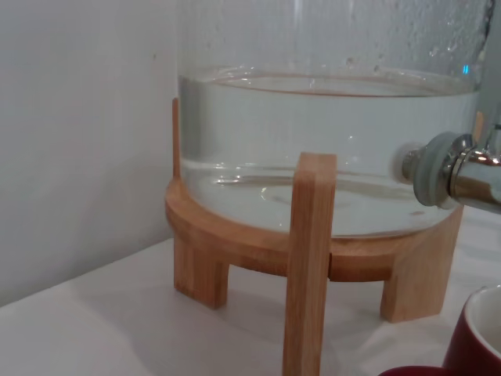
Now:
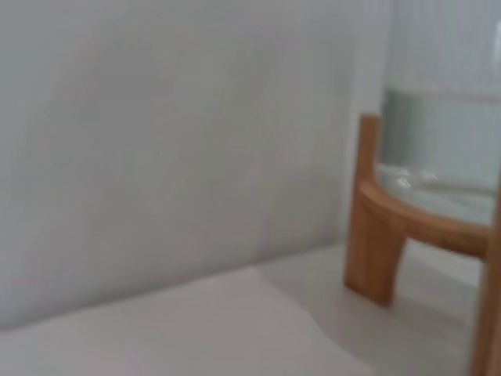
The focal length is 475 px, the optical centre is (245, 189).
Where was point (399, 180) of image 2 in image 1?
[203, 182]
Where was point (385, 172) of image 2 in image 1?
[189, 172]
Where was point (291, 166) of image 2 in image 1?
[104, 157]
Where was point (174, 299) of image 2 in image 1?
out of view
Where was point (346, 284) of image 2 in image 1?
[176, 288]
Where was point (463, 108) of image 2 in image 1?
[258, 97]
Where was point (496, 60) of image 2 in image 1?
[291, 37]
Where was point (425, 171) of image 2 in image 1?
[228, 171]
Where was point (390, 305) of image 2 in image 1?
[223, 307]
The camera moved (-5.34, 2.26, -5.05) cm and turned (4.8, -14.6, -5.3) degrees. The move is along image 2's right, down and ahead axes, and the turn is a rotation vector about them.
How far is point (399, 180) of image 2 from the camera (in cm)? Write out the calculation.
In image 1: (203, 182)
Lens distortion: small
Corrected for the turn = (203, 182) rotated by (-4.8, 14.6, 5.3) degrees = (324, 224)
Shift in x = 324 - 399 = -75 px
Pixels from centre = 324 - 245 = 79 px
Depth = (focal length · move right - pixels from centre · move ahead) / shift = (475 · (-5.34) - 79 · (-5.05)) / (-75) = (-2536.5 - (-398.95)) / (-75) = -2137.55 / (-75) = 28.5 cm
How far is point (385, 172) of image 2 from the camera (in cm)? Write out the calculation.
In image 1: (189, 172)
Lens distortion: small
Corrected for the turn = (189, 172) rotated by (-4.8, 14.6, 5.3) degrees = (311, 213)
Shift in x = 311 - 385 = -74 px
Pixels from centre = 311 - 245 = 66 px
Depth = (focal length · move right - pixels from centre · move ahead) / shift = (475 · (-5.34) - 66 · (-5.05)) / (-74) = (-2536.5 - (-333.3)) / (-74) = -2203.2 / (-74) = 29.8 cm
